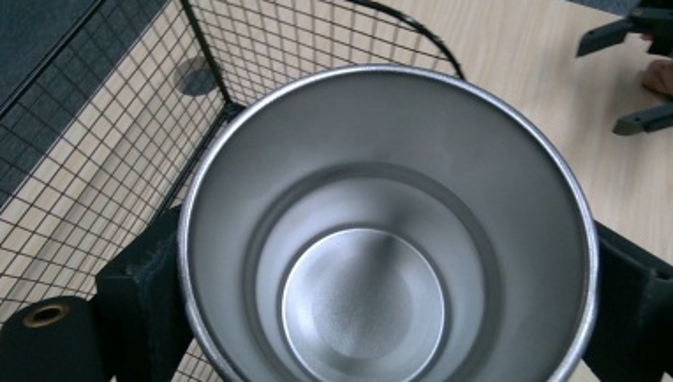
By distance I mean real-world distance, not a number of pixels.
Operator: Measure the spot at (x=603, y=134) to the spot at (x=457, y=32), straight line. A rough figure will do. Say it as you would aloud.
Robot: eighteen centimetres
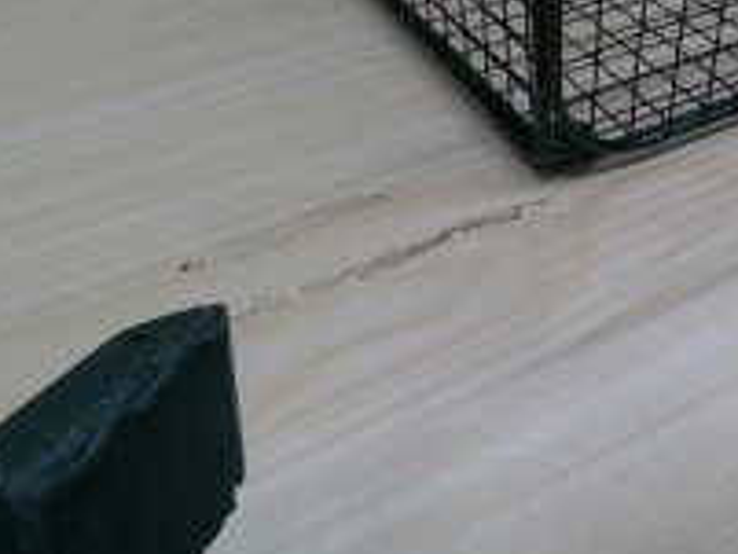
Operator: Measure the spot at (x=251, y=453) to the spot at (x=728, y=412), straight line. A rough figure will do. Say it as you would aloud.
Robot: ten centimetres
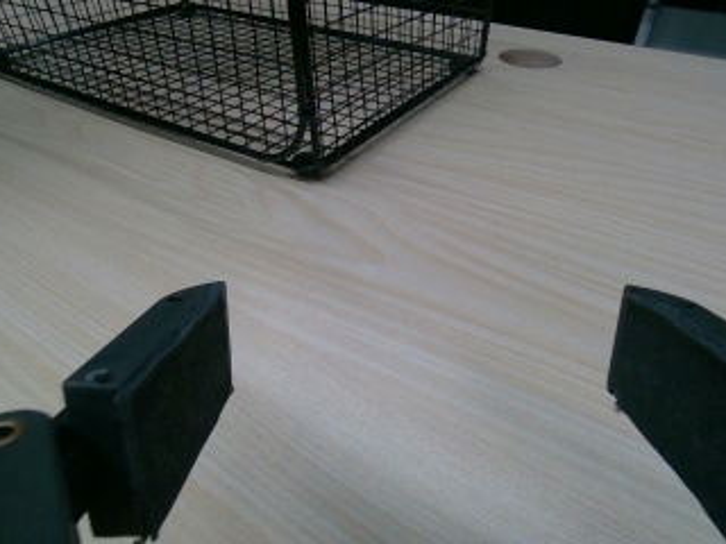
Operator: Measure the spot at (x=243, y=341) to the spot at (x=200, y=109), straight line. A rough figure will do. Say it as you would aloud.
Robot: nineteen centimetres
